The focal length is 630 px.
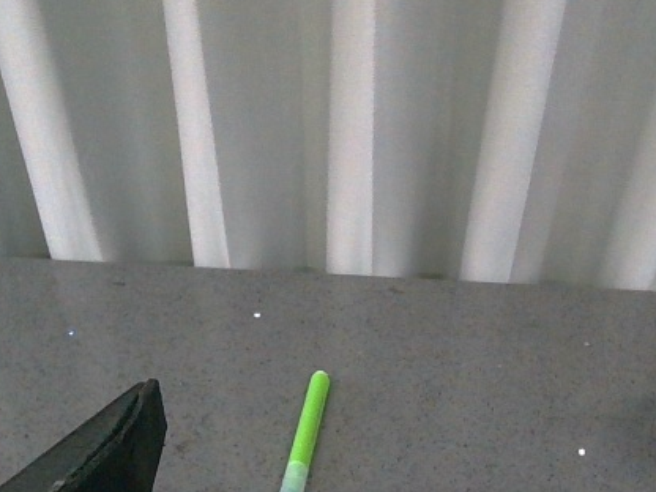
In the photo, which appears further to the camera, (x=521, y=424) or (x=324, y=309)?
(x=324, y=309)

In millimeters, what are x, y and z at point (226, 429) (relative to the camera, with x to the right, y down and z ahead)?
(-77, 140, 476)

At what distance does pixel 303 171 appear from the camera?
0.677 m

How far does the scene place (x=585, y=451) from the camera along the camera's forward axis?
45.9 cm

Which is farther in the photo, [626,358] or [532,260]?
[532,260]

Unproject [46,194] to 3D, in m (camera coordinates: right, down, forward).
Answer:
(-0.291, -0.052, 0.665)

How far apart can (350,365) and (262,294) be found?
142 mm

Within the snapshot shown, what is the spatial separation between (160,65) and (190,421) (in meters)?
0.333

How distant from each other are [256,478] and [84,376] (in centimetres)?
18.8

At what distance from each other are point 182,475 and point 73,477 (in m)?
0.392

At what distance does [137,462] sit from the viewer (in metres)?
0.090

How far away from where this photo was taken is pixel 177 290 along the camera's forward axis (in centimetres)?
64.8

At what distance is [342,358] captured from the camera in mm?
554

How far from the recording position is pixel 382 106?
0.576 m

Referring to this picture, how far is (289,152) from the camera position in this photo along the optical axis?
66.1 cm

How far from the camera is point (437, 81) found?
593 mm

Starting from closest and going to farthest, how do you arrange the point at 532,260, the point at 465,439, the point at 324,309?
the point at 465,439, the point at 324,309, the point at 532,260

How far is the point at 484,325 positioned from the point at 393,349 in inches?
3.98

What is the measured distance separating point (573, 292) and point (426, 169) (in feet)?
0.681

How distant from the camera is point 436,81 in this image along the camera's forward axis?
59.2cm

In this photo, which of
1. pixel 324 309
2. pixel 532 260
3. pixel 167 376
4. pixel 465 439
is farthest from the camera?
pixel 532 260

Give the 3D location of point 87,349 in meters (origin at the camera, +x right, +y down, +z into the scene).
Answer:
(-0.212, 0.092, 0.561)

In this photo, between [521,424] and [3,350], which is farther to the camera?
[3,350]
